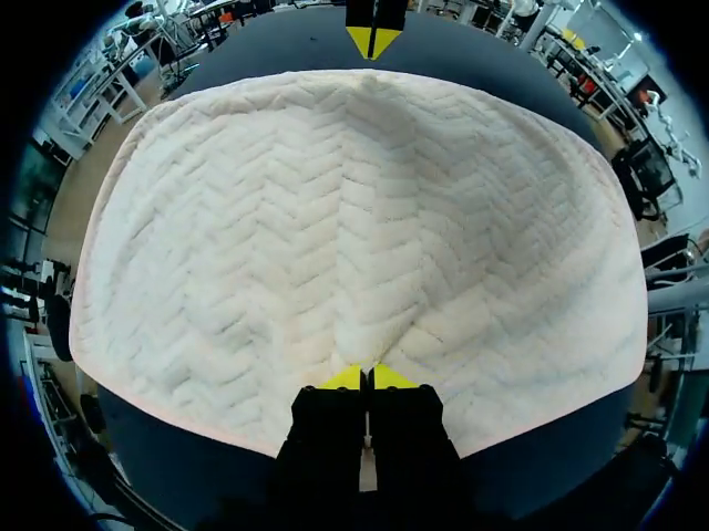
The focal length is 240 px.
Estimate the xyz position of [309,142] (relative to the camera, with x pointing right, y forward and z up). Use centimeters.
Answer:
(-3.7, 13.8, 9.0)

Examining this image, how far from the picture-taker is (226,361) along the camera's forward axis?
112 millimetres

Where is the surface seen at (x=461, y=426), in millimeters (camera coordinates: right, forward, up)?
(61, 115, -95)

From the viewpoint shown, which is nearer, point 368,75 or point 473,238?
point 473,238

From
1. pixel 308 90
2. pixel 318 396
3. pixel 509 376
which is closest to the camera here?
pixel 318 396

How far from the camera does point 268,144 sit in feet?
0.447

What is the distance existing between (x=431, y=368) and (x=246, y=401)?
0.354 feet

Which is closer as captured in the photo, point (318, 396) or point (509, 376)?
point (318, 396)

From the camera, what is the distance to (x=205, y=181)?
12.9cm

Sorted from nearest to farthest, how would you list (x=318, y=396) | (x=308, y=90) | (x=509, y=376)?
(x=318, y=396) < (x=509, y=376) < (x=308, y=90)

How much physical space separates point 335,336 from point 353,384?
33mm

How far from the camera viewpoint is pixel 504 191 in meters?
0.142

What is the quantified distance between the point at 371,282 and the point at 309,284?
3.3 cm

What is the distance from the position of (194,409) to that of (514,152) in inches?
12.21

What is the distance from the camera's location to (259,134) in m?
0.138

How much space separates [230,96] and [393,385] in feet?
0.824

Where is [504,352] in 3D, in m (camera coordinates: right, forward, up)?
(0.088, 0.123, -0.049)

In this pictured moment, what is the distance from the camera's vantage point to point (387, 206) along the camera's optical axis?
134 mm

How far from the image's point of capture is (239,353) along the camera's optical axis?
11.3cm

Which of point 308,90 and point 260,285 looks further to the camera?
point 308,90

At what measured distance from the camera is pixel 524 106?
174 millimetres

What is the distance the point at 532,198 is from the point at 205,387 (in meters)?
0.267

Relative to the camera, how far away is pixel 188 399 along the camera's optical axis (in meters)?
0.103
